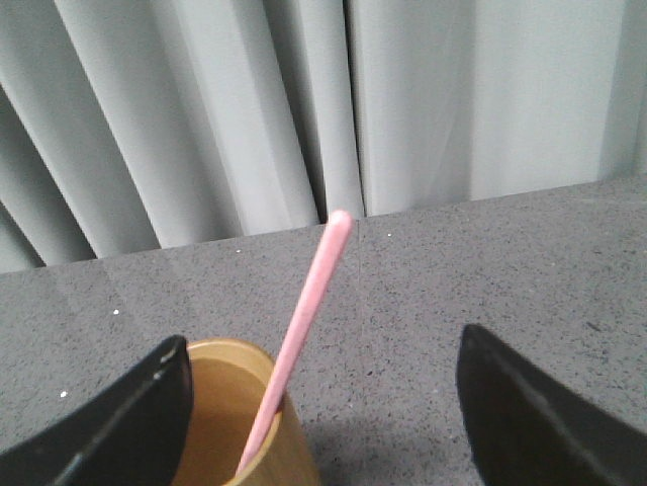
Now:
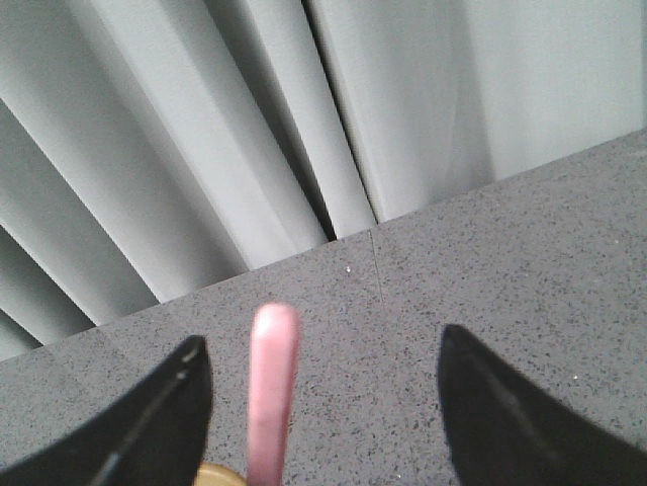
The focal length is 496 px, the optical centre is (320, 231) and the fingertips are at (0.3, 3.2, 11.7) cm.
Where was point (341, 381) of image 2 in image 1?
[315, 333]
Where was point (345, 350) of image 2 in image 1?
[322, 311]
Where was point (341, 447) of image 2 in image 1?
[308, 380]
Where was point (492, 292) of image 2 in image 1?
[449, 285]
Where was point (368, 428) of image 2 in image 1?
[332, 370]
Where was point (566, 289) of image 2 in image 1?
[506, 292]
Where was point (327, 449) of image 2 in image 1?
[296, 380]
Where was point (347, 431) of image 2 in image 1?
[314, 369]
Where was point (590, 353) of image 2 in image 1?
[513, 341]
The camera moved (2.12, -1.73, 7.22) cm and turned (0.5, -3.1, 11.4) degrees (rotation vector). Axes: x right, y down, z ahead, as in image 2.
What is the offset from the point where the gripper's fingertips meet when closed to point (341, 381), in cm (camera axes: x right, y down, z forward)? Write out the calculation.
Same point in image 1: (315, 333)
Lens distortion: small
With the camera's turn undone = (315, 333) rotated by (-0.5, 3.1, -11.4) degrees = (362, 334)
Disparity in y = 334 - 381 = -47 px
Pixels from centre = 334 - 231 = 103 px
Depth = (focal length × move down - pixels from centre × move ahead) / disparity = (496 × (-1.73) - 103 × 7.22) / (-47) = (-858.08 - 743.66) / (-47) = -1601.74 / (-47) = 34.1 cm
Right of the camera = (x - centre x) × depth / focal length = (341 - 320) × 34.1 / 496 = 1.4 cm
Down from the camera = (y - centre y) × depth / focal length = (381 - 231) × 34.1 / 496 = 10.3 cm
Offset = (right, down, depth) - fingertips = (1.4, 10.3, 34.1) - (0.3, 3.2, 11.7) = (1.1, 7.1, 22.4) cm
If I closed now, would that point be between the fingertips? no
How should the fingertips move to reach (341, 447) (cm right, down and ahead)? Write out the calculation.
Same point in image 1: (308, 380)
Lens distortion: small
With the camera's turn undone = (308, 380) rotated by (-0.5, 3.1, -11.4) degrees = (365, 382)
Disparity in y = 382 - 447 = -65 px
Pixels from centre = 382 - 231 = 151 px
Depth = (focal length × move down - pixels from centre × move ahead) / disparity = (496 × (-1.73) - 151 × 7.22) / (-65) = (-858.08 - 1090.22) / (-65) = -1948.3 / (-65) = 30.0 cm
Right of the camera ≈ 1.2 cm
Down from the camera ≈ 12.9 cm
Offset = (right, down, depth) - fingertips = (1.2, 12.9, 30.0) - (0.3, 3.2, 11.7) = (0.9, 9.7, 18.3) cm
If I closed now, would that point be between the fingertips? no
